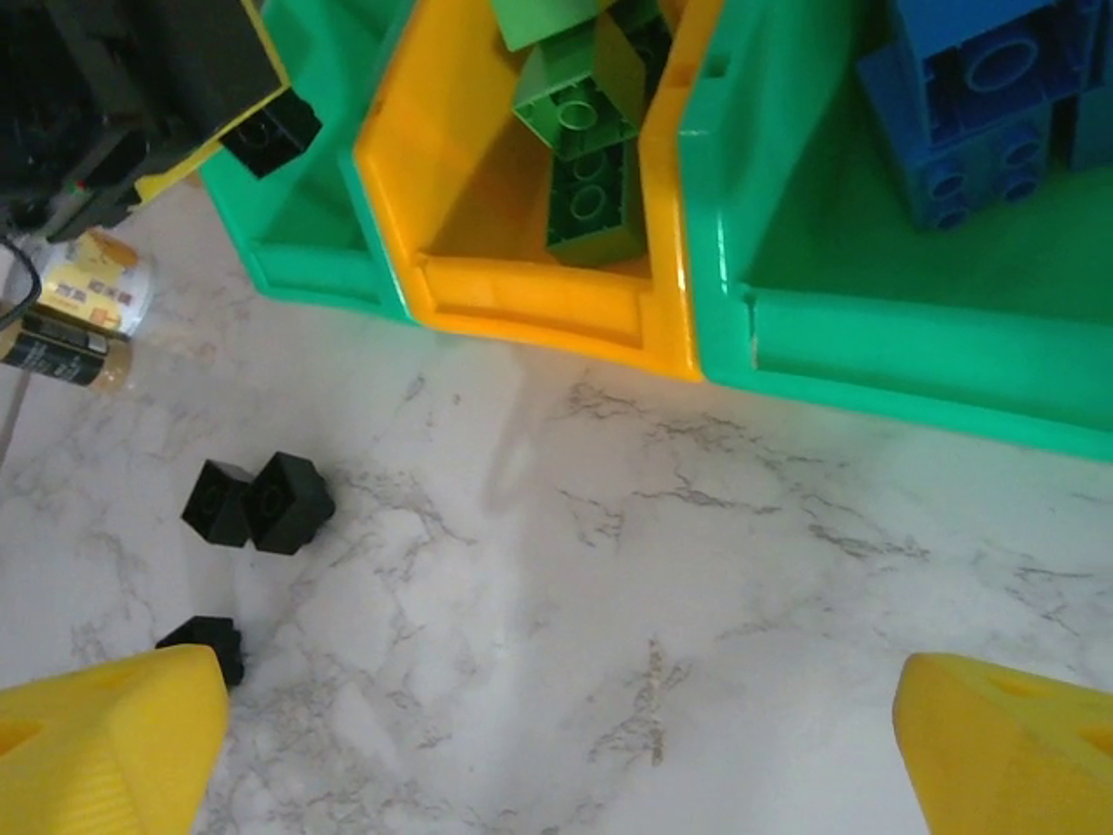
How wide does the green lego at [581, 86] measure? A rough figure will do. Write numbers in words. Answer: two inches
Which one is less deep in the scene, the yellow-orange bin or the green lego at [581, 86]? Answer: the green lego
